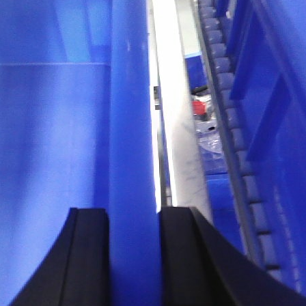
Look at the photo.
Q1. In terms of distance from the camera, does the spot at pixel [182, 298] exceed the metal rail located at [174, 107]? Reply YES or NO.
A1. NO

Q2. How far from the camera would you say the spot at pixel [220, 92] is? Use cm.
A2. 50.2 cm

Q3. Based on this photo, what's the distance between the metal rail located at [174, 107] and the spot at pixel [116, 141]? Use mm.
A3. 295 mm

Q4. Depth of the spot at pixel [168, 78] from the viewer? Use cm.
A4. 43.1 cm

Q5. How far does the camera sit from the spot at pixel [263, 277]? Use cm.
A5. 7.7 cm

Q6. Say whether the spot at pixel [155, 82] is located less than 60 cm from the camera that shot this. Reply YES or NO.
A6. YES

